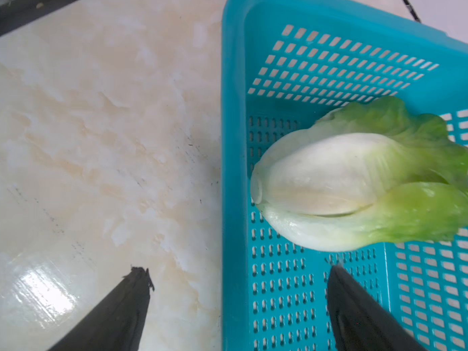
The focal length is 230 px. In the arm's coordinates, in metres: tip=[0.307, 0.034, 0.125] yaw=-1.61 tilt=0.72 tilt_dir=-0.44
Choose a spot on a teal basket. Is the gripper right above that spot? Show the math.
Teal basket: at (314, 52)
Going straight down, the gripper lands at: (222, 270)
Error right in the picture ≈ 0.083 m
Error up in the picture ≈ 0.141 m
Picture right, in the arm's axes = (cos(yaw), sin(yaw)) = (cos(-1.61), sin(-1.61)) = (-0.039, -0.999)
Picture up, in the arm's axes = (-sin(yaw), cos(yaw)) = (0.999, -0.039)
Move = error right × picture right + error up × picture up = 0.083 × (-0.039, -0.999) + 0.141 × (0.999, -0.039) = (0.138, -0.088) m
Target = tip + move = (0.307, 0.034) + (0.138, -0.088) = (0.445, -0.054) m
Distance to move = √(0.138² + (-0.088)²) = 0.164 m
Lined up (within 0.02 m)? 0.164 ≥ 0.02, so no
